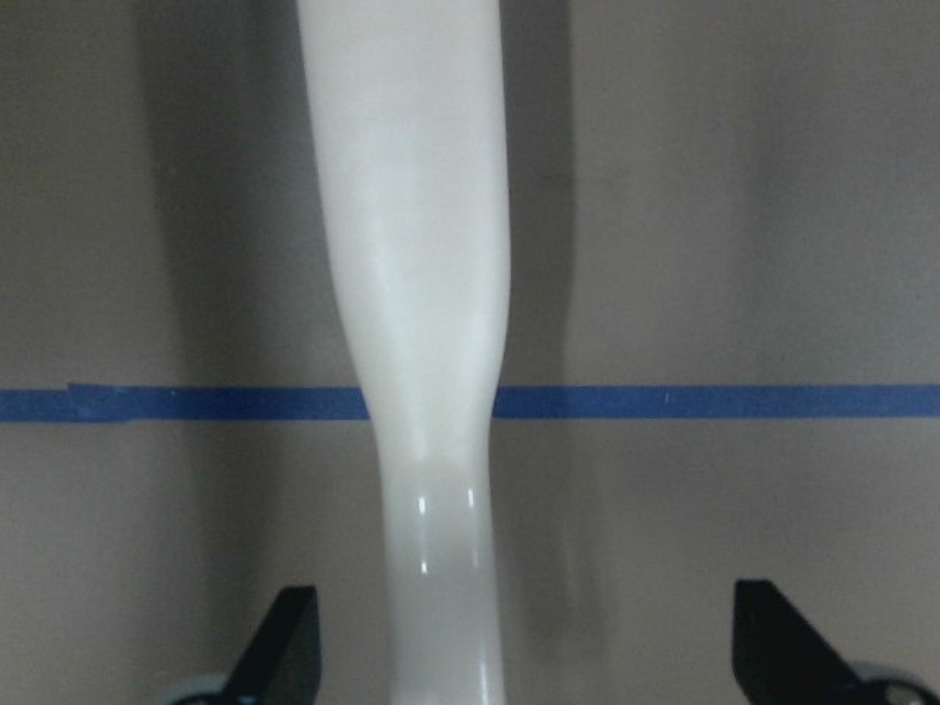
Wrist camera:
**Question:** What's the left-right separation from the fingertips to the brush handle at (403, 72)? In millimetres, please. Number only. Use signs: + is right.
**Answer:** -25

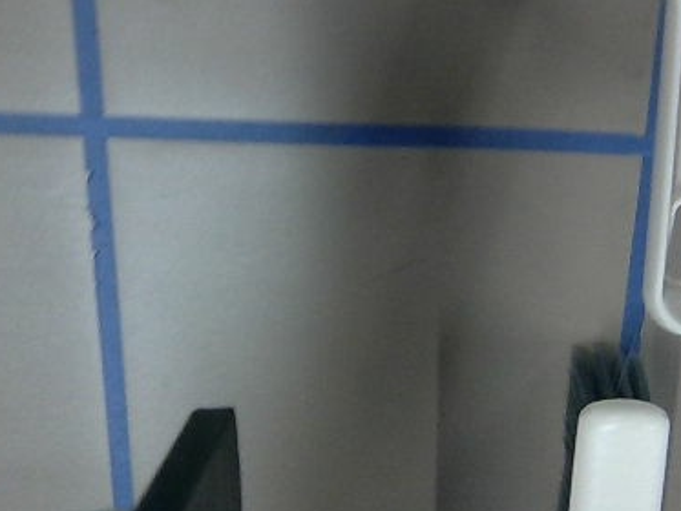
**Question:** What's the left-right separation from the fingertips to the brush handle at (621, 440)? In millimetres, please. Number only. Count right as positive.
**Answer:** +62

